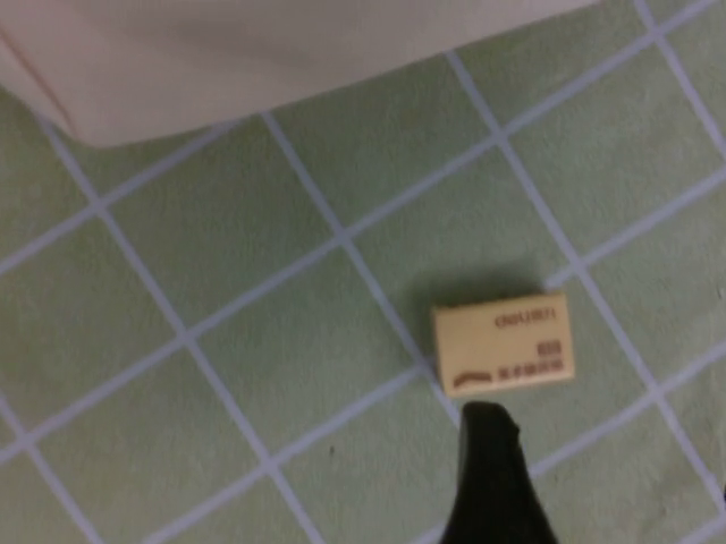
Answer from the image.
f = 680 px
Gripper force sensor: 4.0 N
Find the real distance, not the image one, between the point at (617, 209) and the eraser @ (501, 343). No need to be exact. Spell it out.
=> Five centimetres
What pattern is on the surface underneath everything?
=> A grid of pale lines on green
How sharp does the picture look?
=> It is rather soft and blurry, so the small printing is hard to read.
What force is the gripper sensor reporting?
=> 4.0 N
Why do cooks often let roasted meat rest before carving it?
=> Resting helps the meat hold on to more of its juices when it is cut.
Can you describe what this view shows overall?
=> A small orange-tan block with dark printing lies on a green surface crossed by pale lines. A pale pinkish object reaches in along the top, and a dark gripper finger points up from the bottom edge.
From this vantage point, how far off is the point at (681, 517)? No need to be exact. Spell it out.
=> Twenty centimetres
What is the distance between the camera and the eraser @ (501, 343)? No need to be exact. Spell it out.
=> Nineteen centimetres
